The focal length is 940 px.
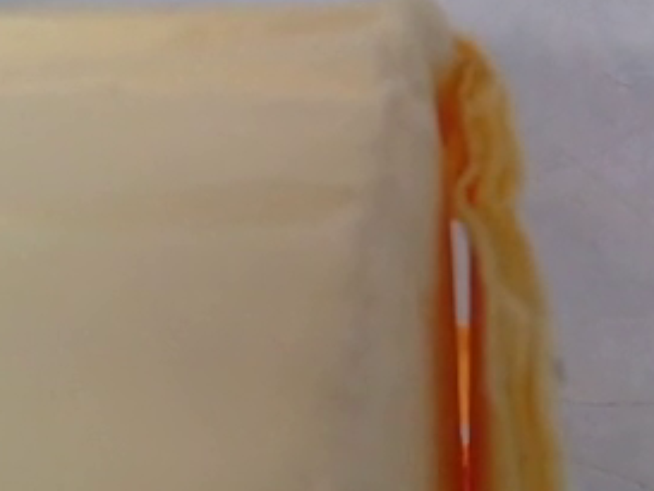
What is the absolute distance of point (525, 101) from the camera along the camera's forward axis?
291 mm

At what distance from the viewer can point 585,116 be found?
0.283 m

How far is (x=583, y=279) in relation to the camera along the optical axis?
255 mm

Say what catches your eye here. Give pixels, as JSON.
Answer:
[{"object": "pinched paper layers", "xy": [470, 434]}]

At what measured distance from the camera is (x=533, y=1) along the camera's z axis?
312 mm

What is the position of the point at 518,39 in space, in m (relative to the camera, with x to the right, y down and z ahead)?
(0.063, -0.067, 0.305)

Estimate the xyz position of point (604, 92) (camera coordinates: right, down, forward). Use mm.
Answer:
(86, -47, 285)

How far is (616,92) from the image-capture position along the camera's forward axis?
28.4cm

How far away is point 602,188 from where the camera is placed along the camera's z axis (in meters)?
0.268

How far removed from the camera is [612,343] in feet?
0.797

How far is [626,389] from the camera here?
23.5cm
